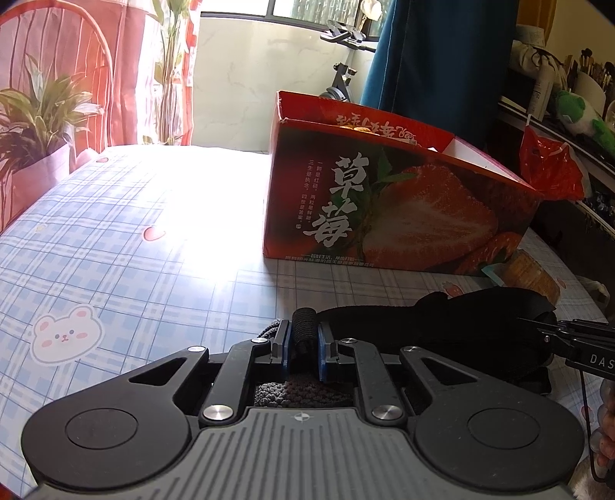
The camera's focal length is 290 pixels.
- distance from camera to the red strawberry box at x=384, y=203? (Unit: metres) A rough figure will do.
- 0.24 m
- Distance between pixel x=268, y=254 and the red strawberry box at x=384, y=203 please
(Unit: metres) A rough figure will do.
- 0.12 m
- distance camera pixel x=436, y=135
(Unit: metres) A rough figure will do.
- 0.42 m
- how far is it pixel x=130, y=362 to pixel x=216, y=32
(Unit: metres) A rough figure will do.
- 2.06 m
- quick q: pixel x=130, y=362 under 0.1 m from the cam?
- no
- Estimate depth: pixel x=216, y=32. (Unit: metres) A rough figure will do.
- 1.40 m
